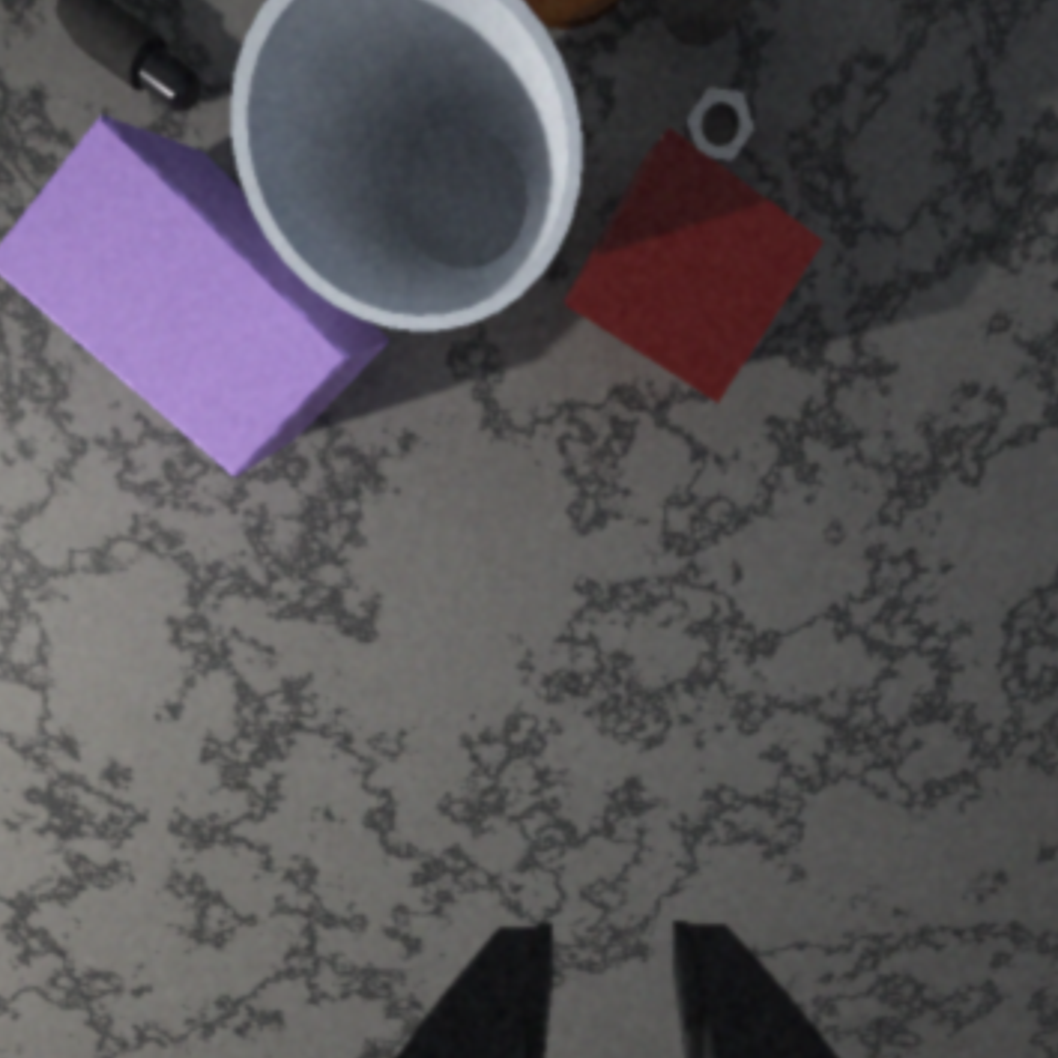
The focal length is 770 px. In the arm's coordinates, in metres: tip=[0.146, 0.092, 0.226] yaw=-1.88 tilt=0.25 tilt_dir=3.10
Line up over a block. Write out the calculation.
Block: pixel (691, 267)
Spot straight below the gripper: (569, 519)
Error right in the picture: about 0.037 m
Error up in the picture: about 0.092 m
Picture right, in the arm's axes = (cos(yaw), sin(yaw)) = (cos(-1.88), sin(-1.88)) = (-0.304, -0.953)
Picture up, in the arm's axes = (-sin(yaw), cos(yaw)) = (0.953, -0.304)
Move = error right * picture right + error up * picture up = 0.037 * (-0.304, -0.953) + 0.092 * (0.953, -0.304) = (0.076, -0.063) m
Target = tip + move = (0.146, 0.092) + (0.076, -0.063) = (0.222, 0.029) m
Length of the move = sqrt(0.076^2 + (-0.063)^2) = 0.099 m
Already lined up (within 0.02 m)? 0.099 >= 0.02, so no
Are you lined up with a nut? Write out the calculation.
Nut: pixel (736, 118)
Spot straight below the gripper: (569, 519)
Error right in the picture: about 0.059 m
Error up in the picture: about 0.137 m
Picture right, in the arm's axes = (cos(yaw), sin(yaw)) = (cos(-1.88), sin(-1.88)) = (-0.304, -0.953)
Picture up, in the arm's axes = (-sin(yaw), cos(yaw)) = (0.953, -0.304)
Move = error right * picture right + error up * picture up = 0.059 * (-0.304, -0.953) + 0.137 * (0.953, -0.304) = (0.113, -0.098) m
Target = tip + move = (0.146, 0.092) + (0.113, -0.098) = (0.259, -0.006) m
Length of the move = sqrt(0.113^2 + (-0.098)^2) = 0.150 m
Lined up (within 0.02 m)? 0.150 >= 0.02, so no
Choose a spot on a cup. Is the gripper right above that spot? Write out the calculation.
Cup: pixel (404, 132)
Spot straight below the gripper: (569, 519)
Error right in the picture: about -0.047 m
Error up in the picture: about 0.133 m
Picture right, in the arm's axes = (cos(yaw), sin(yaw)) = (cos(-1.88), sin(-1.88)) = (-0.304, -0.953)
Picture up, in the arm's axes = (-sin(yaw), cos(yaw)) = (0.953, -0.304)
Move = error right * picture right + error up * picture up = -0.047 * (-0.304, -0.953) + 0.133 * (0.953, -0.304) = (0.141, 0.004) m
Target = tip + move = (0.146, 0.092) + (0.141, 0.004) = (0.287, 0.096) m
Length of the move = sqrt(0.141^2 + 0.004^2) = 0.141 m
Lined up (within 0.02 m)? 0.141 >= 0.02, so no
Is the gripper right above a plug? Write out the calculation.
Plug: pixel (127, 46)
Spot straight below the gripper: (569, 519)
Error right in the picture: about -0.124 m
Error up in the picture: about 0.156 m
Picture right, in the arm's axes = (cos(yaw), sin(yaw)) = (cos(-1.88), sin(-1.88)) = (-0.304, -0.953)
Picture up, in the arm's axes = (-sin(yaw), cos(yaw)) = (0.953, -0.304)
Move = error right * picture right + error up * picture up = -0.124 * (-0.304, -0.953) + 0.156 * (0.953, -0.304) = (0.186, 0.071) m
Target = tip + move = (0.146, 0.092) + (0.186, 0.071) = (0.332, 0.163) m
Length of the move = sqrt(0.186^2 + 0.071^2) = 0.199 m
Lined up (within 0.02 m)? 0.199 >= 0.02, so no
